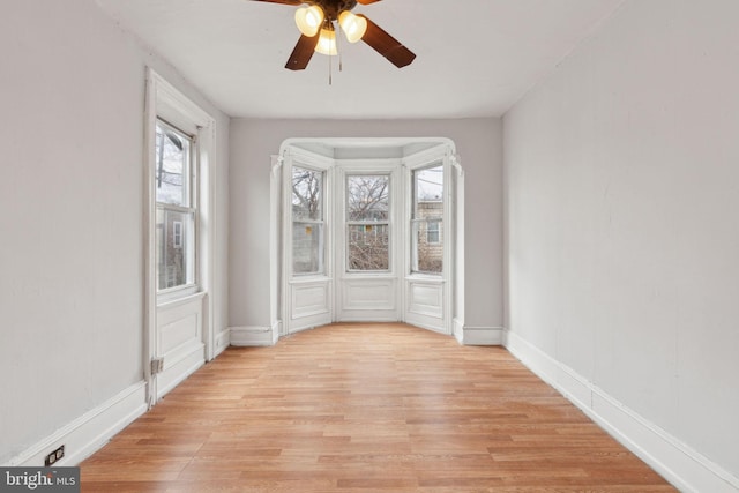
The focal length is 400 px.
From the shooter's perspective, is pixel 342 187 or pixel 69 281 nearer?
pixel 69 281

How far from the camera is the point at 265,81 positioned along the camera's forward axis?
333cm

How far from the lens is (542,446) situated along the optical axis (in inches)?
88.0

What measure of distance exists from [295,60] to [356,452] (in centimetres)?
220

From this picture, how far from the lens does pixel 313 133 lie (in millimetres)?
4297

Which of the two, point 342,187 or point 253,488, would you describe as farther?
point 342,187

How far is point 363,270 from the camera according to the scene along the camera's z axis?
18.7ft

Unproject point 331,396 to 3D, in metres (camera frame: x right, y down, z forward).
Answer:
(-0.28, 1.11, 2.94)

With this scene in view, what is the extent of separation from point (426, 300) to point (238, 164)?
112 inches

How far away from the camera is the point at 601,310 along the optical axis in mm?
2480

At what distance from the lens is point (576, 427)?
2.45 metres

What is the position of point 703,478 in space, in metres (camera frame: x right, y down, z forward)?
(1.46, 1.01, 1.74)

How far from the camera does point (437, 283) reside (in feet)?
16.6

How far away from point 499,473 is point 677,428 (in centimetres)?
86

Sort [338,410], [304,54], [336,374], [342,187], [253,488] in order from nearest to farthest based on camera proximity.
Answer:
[253,488], [304,54], [338,410], [336,374], [342,187]

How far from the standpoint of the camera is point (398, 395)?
116 inches

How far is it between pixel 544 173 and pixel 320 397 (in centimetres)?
249

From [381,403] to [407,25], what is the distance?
251 centimetres

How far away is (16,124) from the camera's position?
1755 mm

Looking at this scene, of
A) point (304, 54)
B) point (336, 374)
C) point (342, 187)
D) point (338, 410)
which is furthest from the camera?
point (342, 187)

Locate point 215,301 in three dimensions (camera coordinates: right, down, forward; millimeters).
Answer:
(-1512, 543, 3906)

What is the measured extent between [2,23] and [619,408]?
3.60 meters

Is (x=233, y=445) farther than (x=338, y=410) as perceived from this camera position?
No
